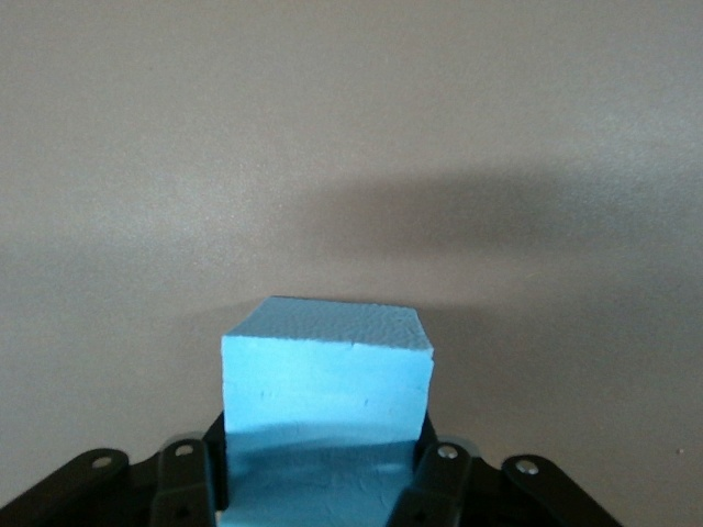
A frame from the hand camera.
From the viewpoint of this photo, the small sky-blue matte cube at (325, 379) is 10.7 cm away.
Between the spot at pixel (88, 101) and the spot at pixel (534, 505), the more distant from the lens is the spot at pixel (88, 101).
The z-distance from the camera to the spot at pixel (607, 137) is 15.7 cm.
